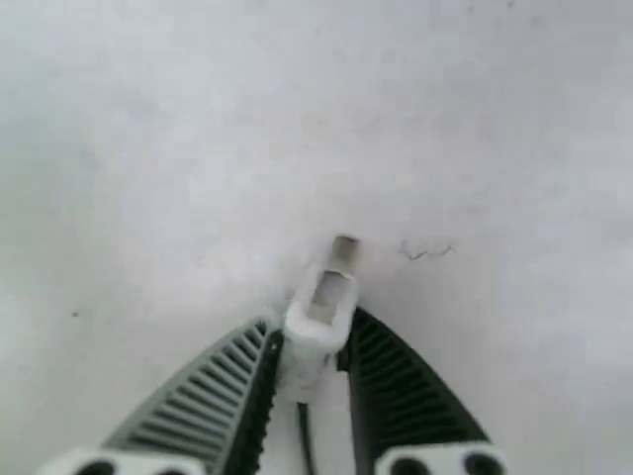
viewer distance to the surface at (x=600, y=344):
12.6 cm
extra depth of the surface at (x=206, y=324) over the surface at (x=626, y=199):
2.5 cm
the surface at (x=549, y=33) / the surface at (x=600, y=344) distance:
9.0 cm
